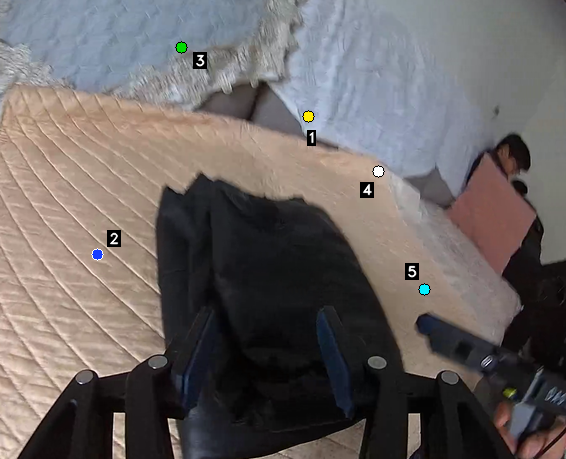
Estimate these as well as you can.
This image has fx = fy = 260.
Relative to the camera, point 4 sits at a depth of 0.583 m.
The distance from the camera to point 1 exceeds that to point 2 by 0.331 m.
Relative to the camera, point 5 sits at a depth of 0.385 m.
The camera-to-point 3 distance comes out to 0.324 m.
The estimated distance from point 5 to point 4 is 0.314 m.
